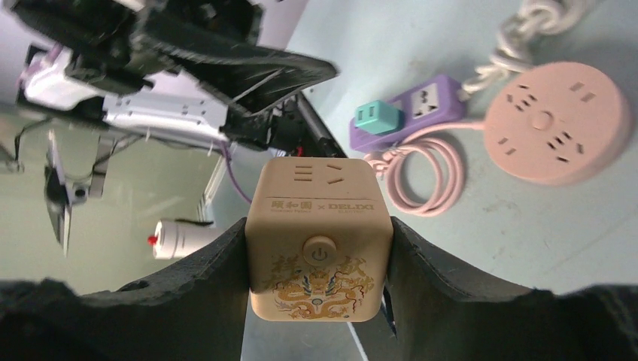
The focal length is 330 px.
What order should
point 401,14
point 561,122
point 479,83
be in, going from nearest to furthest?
point 561,122
point 479,83
point 401,14

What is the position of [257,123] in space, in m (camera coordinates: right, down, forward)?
(-0.106, -0.095, 0.537)

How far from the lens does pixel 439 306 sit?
2.62 inches

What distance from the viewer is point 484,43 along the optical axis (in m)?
0.352

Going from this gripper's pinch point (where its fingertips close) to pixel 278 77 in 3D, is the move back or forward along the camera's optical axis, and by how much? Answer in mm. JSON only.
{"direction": "forward", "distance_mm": 78}

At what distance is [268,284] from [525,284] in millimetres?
264

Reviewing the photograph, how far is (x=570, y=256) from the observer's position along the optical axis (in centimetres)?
26.2

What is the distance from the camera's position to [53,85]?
395mm

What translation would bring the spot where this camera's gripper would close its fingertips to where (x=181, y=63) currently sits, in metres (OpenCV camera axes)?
(-0.089, -0.094, 0.058)

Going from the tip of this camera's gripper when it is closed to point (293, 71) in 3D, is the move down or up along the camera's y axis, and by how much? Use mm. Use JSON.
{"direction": "up", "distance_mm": 93}

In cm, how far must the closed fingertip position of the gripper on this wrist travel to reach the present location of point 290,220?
3.7

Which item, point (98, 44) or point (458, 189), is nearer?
point (98, 44)

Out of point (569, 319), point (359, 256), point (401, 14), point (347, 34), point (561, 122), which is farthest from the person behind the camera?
point (347, 34)

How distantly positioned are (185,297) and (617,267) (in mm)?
305

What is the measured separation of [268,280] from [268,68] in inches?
6.01

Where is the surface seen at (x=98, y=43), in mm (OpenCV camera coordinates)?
(-180, -111, 257)

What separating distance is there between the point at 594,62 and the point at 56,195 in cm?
88.5

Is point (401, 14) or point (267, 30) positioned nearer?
point (401, 14)

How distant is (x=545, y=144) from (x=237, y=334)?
27.7 cm

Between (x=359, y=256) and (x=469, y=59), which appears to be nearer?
(x=359, y=256)

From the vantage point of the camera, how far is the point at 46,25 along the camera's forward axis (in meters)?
0.233

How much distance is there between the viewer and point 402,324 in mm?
101

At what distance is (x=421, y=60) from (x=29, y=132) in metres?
0.889

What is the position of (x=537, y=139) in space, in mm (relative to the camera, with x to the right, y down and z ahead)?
(181, -35, 269)

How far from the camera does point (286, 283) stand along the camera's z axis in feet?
0.401

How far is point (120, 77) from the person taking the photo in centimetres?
31.2

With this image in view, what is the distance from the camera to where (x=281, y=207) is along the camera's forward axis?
120mm
